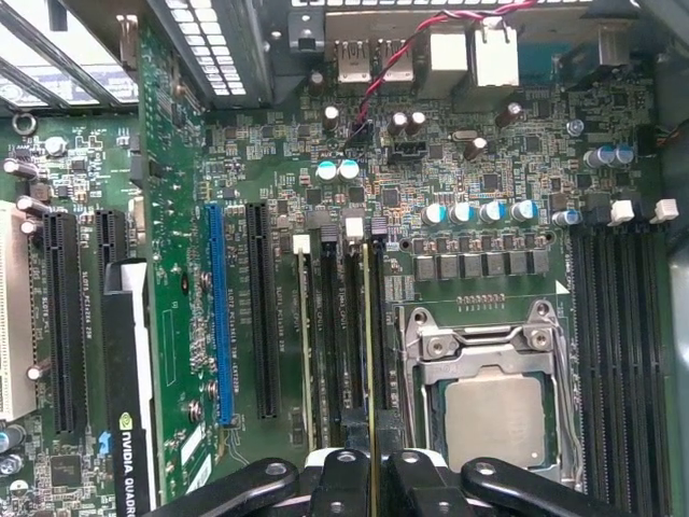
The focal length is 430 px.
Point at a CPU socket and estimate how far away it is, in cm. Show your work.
Location: (489, 404)
Endpoints: (402, 402), (571, 392)
Size in pixels = √((571 − 402)² + (402 − 392)²) = 169 px
Real size ≈ 7.7 cm
Depth = focal length × real size ÷ size in pixels = 430 × 7.7 ÷ 169 = 19.6 cm
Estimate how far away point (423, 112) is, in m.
0.190
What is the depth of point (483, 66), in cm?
16.2
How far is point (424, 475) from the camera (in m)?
0.106
